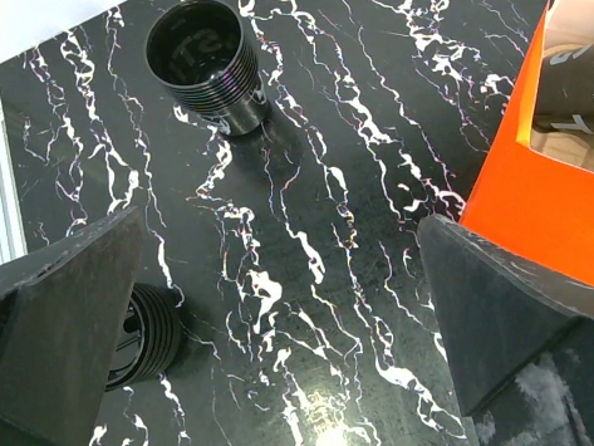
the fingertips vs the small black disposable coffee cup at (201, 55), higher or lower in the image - Lower.
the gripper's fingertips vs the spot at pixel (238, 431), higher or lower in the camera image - Higher.
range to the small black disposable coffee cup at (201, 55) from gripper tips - 367 millimetres.
